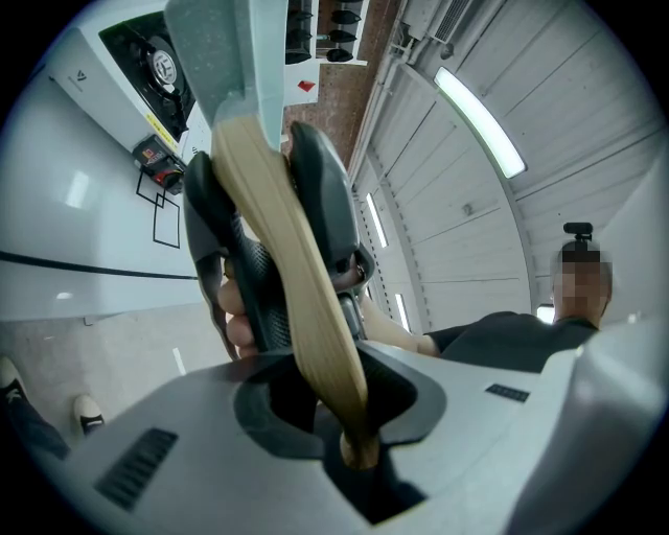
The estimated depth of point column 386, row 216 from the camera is 3.24 m.
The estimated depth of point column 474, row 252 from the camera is 1.54 m.
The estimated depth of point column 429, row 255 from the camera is 2.36 m.
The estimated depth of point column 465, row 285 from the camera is 1.76 m.
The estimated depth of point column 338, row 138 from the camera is 2.64 m.
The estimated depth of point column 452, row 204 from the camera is 1.66 m.
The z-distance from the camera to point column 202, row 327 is 1.05 m.
